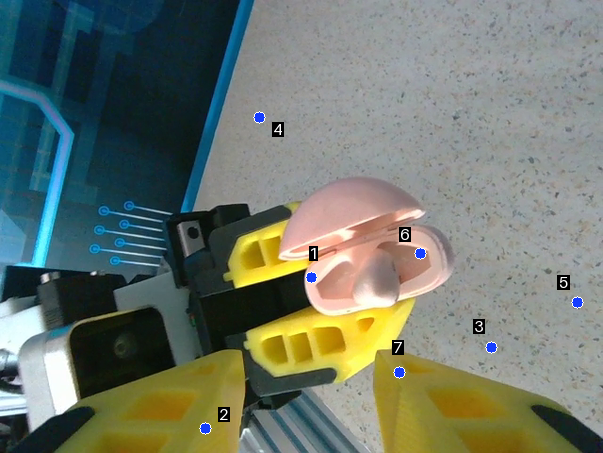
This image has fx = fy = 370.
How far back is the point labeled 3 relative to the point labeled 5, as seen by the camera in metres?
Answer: ~0.032m
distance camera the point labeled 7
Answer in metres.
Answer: ~0.076m
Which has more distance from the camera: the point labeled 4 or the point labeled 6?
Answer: The point labeled 4
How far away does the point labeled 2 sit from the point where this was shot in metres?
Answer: ~0.061m
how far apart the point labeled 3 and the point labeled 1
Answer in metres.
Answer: ~0.182m
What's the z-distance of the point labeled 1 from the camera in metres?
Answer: ~0.126m
